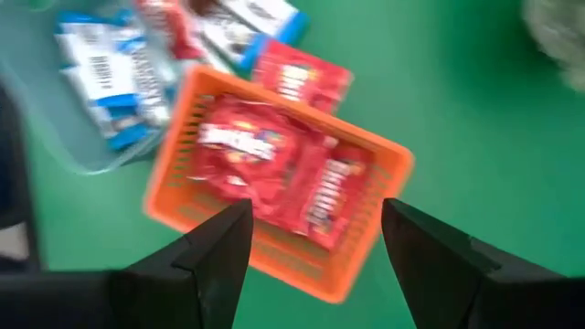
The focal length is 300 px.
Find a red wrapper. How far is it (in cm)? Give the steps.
Pixel: (309, 80)
Edges: (259, 60), (344, 94)
Span in the image = √((344 - 259)² + (94 - 60)²) = 92 px
Physical span ≈ 7.5 cm
Depth = focal length × physical span / span in the image = 300 × 7.5 / 92 = 24.5 cm
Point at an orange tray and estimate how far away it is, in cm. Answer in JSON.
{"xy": [322, 270], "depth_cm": 21.5}
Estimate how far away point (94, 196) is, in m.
0.281
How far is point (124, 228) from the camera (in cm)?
27.8
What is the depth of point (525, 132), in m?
0.228
